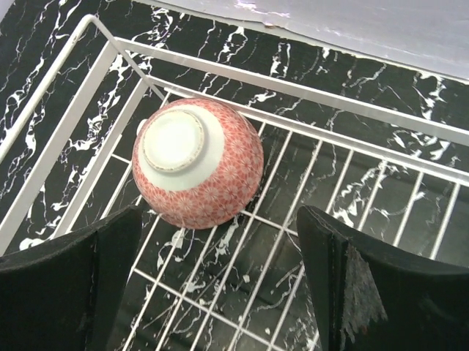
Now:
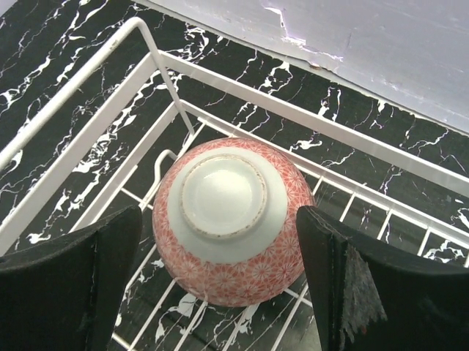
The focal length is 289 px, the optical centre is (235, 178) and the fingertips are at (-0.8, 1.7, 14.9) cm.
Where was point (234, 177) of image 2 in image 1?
[179, 125]
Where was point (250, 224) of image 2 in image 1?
[193, 157]
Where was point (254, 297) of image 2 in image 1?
[214, 217]
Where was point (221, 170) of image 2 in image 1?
[169, 122]
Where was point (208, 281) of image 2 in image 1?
[174, 206]
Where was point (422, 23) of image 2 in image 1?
out of view
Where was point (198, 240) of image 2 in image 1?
[160, 176]
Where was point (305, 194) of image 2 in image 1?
[241, 133]
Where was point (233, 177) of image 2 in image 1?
[178, 125]
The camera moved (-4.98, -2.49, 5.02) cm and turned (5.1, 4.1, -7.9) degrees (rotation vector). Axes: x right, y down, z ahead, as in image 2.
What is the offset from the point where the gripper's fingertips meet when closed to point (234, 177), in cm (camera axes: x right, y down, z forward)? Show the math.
Match in image 1: (179, 125)
Lens distortion: small
Corrected for the turn = (179, 125) rotated by (-5.1, -4.1, 7.9) degrees = (164, 142)
Parallax in x = 164 - 234 = -70 px
Pixels from centre = 164 - 235 = -71 px
Depth = (focal length * move right - pixels from centre * move ahead) / parallax = (289 * (-4.98) - (-71) * 5.02) / (-70) = (-1439.22 - (-356.42)) / (-70) = -1082.8 / (-70) = 15.5 cm
Right of the camera = (x - centre x) * depth / focal length = (234 - 235) * 15.5 / 289 = -0.1 cm
Down from the camera = (y - centre y) * depth / focal length = (177 - 178) * 15.5 / 289 = -0.1 cm
From the fingertips = (right, down, depth) - fingertips = (-0.1, -0.1, 15.5) - (-0.8, 1.7, 14.9) = (0.7, -1.8, 0.6) cm
Between the fingers? no
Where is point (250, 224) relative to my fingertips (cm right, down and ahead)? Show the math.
Match in image 1: (193, 157)
Lens distortion: small
Corrected for the turn = (193, 157) rotated by (-5.1, -4.1, 7.9) degrees = (173, 176)
Parallax in x = 173 - 250 = -77 px
Pixels from centre = 173 - 235 = -62 px
Depth = (focal length * move right - pixels from centre * move ahead) / parallax = (289 * (-4.98) - (-62) * 5.02) / (-77) = (-1439.22 - (-311.24)) / (-77) = -1127.98 / (-77) = 14.6 cm
Right of the camera = (x - centre x) * depth / focal length = (250 - 235) * 14.6 / 289 = 0.8 cm
Down from the camera = (y - centre y) * depth / focal length = (224 - 178) * 14.6 / 289 = 2.3 cm
From the fingertips = (right, down, depth) - fingertips = (0.8, 2.3, 14.6) - (-0.8, 1.7, 14.9) = (1.6, 0.6, -0.3) cm
Between the fingers? yes
